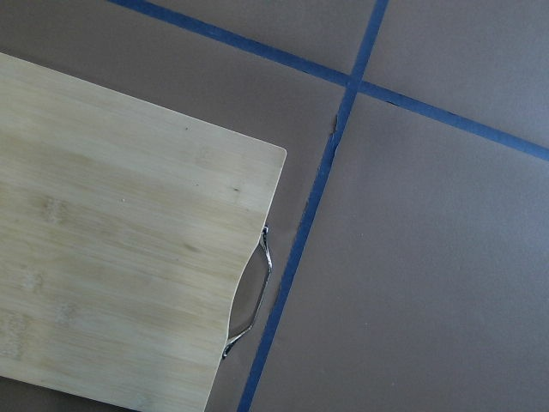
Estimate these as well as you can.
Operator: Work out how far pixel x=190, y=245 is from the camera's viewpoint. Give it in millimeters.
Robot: 320 millimeters
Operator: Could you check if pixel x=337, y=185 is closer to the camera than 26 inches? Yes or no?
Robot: yes
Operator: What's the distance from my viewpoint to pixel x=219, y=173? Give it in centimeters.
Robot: 31.8 centimeters
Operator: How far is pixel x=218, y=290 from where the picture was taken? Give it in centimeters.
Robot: 32.6 centimeters
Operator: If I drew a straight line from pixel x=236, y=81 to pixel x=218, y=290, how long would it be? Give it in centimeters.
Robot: 17.3 centimeters
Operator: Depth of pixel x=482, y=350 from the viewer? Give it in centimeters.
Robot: 36.3 centimeters
